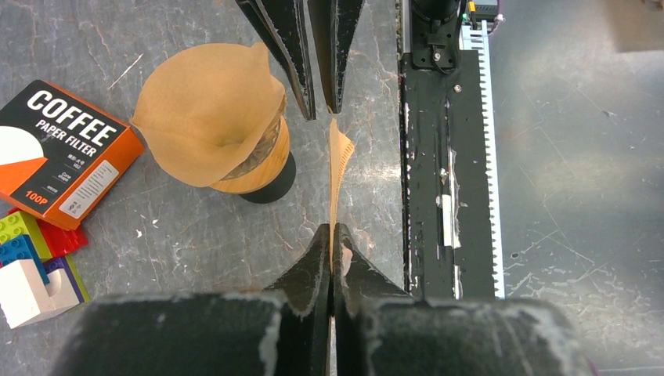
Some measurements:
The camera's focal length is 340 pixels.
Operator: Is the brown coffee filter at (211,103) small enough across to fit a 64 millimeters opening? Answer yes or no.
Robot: No
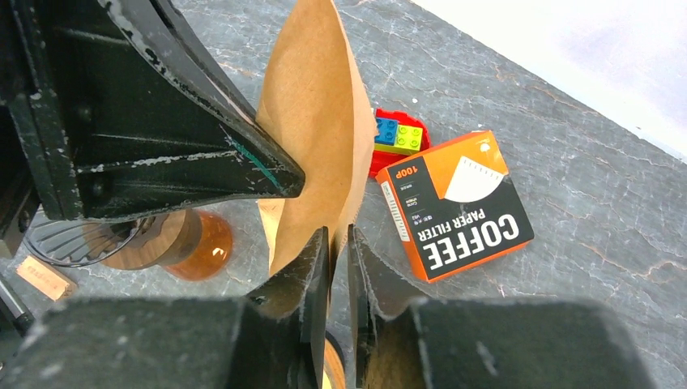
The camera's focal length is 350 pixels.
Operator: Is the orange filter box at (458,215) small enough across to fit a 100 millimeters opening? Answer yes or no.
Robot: No
